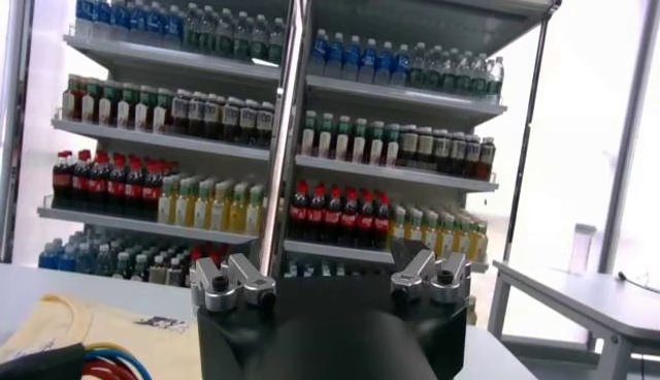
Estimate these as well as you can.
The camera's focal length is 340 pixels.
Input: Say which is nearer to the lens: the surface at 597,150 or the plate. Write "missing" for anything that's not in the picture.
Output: missing
Input: Which one's nearer, the T-shirt or the surface at 573,80? Write "missing" for anything that's not in the picture.
Output: T-shirt
Input: Relative to the camera, is the surface at 13,204 farther off than the surface at 325,17?
Output: no
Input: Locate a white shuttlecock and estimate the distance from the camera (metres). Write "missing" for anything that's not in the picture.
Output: missing
